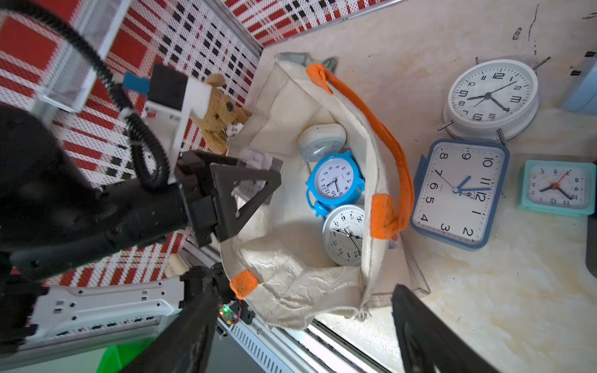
**To decrease the gap between the small pale clock at (x=322, y=142) and the large blue-framed rectangular clock at (x=459, y=193) by moving only the small pale clock at (x=322, y=142), do I sweep it left or right in the image?**
right

**If you removed whichever of the blue twin-bell clock at (x=335, y=182) or the large blue-framed rectangular clock at (x=459, y=193) is further left in the image, which would remain?**
the large blue-framed rectangular clock

**Moving your eyes downward from the top of the picture, which do you hit first: the white round clock at (x=345, y=233) or the small pale clock at (x=322, y=142)?**
the small pale clock

